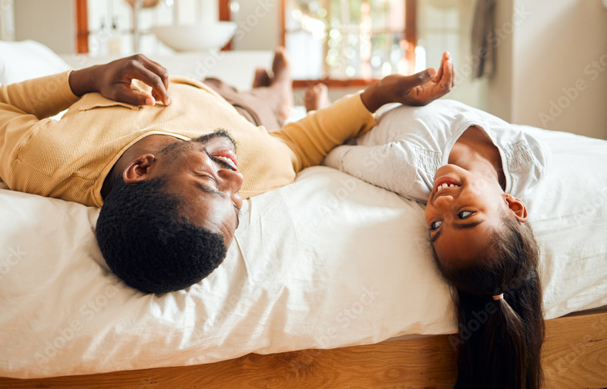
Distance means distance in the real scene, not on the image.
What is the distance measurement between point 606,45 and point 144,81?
3.15 meters

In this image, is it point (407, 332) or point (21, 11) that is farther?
point (21, 11)

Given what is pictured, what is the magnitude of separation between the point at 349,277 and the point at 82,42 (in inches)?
147

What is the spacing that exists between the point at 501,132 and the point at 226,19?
3295 millimetres

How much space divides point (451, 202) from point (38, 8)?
3727 millimetres

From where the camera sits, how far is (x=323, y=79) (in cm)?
405

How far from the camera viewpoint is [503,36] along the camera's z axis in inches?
127

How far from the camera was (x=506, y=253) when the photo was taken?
79 centimetres

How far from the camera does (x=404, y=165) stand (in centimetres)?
94

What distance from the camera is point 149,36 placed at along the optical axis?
3816 mm

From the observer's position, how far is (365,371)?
815 millimetres

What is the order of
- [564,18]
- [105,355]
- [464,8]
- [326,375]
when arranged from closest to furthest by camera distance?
1. [105,355]
2. [326,375]
3. [564,18]
4. [464,8]

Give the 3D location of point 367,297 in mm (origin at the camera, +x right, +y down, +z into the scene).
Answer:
(95, 155, 765)

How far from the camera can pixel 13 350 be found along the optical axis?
25.8 inches

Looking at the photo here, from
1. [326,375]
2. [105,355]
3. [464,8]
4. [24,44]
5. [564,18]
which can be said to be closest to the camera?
[105,355]

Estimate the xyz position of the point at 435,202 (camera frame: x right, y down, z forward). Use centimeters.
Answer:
(21, 1, 83)

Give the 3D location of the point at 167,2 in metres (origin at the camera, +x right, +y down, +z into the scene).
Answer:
(-0.69, -0.98, 2.50)

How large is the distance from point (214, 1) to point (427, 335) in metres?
3.62

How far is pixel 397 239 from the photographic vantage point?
0.82 m

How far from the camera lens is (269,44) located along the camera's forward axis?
12.7 ft

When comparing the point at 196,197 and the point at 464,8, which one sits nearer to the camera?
the point at 196,197

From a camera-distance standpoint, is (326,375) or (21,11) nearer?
(326,375)

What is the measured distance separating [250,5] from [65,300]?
3475 mm
